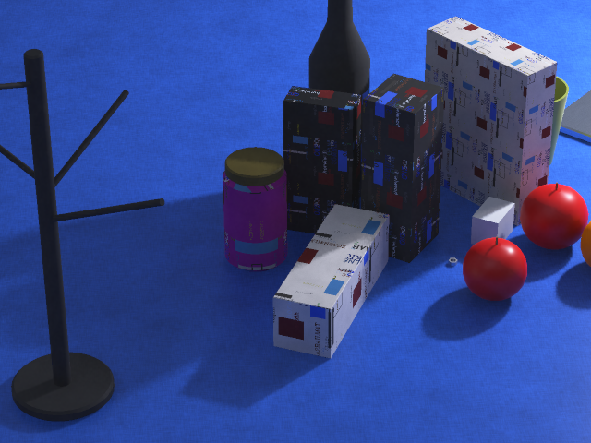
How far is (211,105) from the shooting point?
2636 mm

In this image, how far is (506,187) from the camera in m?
2.360

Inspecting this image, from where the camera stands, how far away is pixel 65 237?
235.6cm

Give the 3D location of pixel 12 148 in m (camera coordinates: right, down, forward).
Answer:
(-0.379, -0.098, 2.541)

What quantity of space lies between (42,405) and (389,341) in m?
0.403

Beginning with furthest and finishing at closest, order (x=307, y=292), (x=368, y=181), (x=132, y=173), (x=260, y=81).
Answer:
(x=260, y=81)
(x=132, y=173)
(x=368, y=181)
(x=307, y=292)

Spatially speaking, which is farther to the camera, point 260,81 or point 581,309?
point 260,81

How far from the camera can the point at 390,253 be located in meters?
2.312

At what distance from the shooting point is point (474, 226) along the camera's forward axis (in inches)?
91.52

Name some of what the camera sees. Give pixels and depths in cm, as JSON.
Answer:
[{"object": "box", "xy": [404, 161], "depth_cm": 223.2}]

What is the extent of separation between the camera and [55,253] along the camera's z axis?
198.7 centimetres

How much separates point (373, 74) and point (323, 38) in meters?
0.393

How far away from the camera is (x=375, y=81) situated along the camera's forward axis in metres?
2.693

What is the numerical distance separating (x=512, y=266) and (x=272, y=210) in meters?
0.290

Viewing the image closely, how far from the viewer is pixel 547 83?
229.0 cm

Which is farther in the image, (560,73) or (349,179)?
(560,73)

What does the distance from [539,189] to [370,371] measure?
35.0 centimetres

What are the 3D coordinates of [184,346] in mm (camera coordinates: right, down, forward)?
(-127, 143, 2163)
